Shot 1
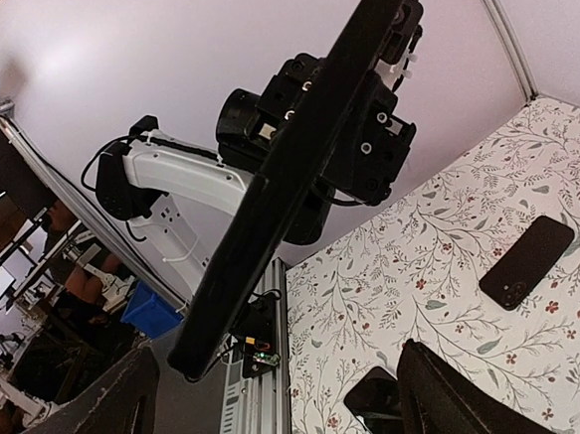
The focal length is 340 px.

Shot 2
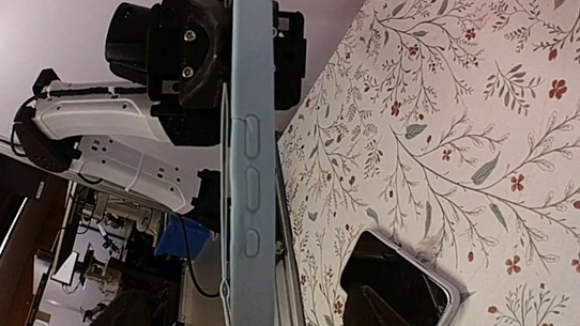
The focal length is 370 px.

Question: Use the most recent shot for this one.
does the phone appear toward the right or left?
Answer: right

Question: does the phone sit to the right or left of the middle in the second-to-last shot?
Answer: right

